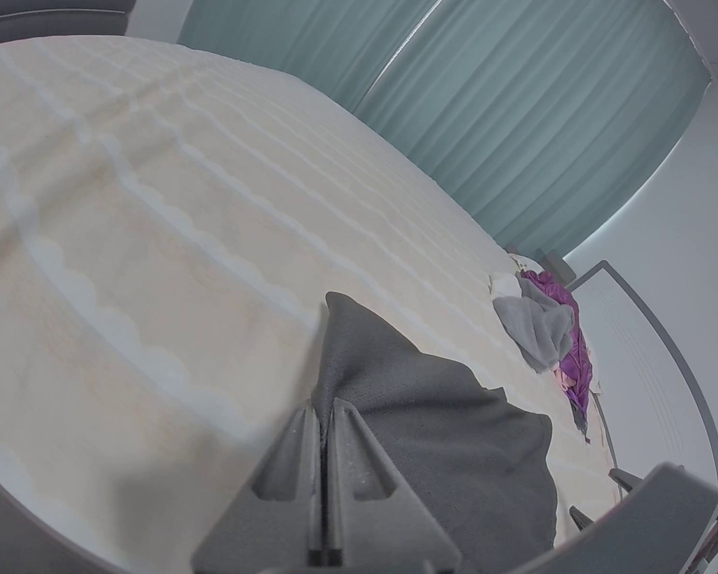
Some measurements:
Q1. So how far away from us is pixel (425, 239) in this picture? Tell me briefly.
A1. Depth: 0.417 metres.

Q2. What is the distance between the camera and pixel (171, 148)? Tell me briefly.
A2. I'd say 0.159 metres.

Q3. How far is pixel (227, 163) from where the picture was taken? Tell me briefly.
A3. The camera is 0.198 metres from pixel (227, 163).

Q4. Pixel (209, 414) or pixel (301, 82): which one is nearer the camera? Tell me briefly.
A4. Pixel (209, 414) is in front.

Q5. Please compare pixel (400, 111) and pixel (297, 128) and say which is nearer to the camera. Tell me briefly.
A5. The closer one is pixel (297, 128).

